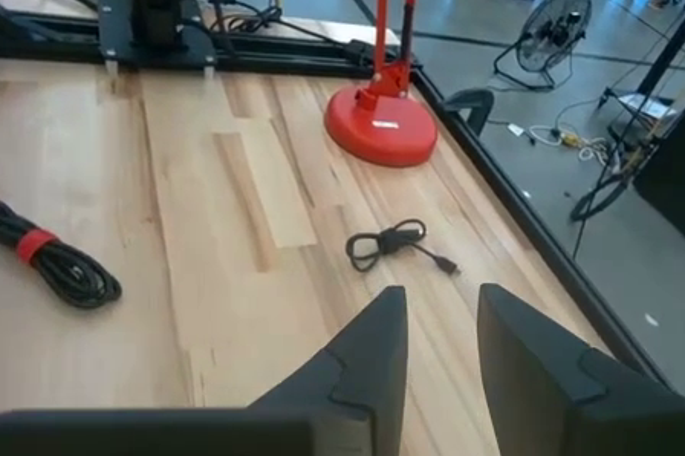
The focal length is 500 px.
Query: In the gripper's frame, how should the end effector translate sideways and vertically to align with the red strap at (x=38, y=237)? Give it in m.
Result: left 0.276 m, then down 0.083 m
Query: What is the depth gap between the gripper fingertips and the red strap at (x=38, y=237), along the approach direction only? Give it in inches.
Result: ~9.3 in
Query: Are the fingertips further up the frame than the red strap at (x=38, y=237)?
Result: no
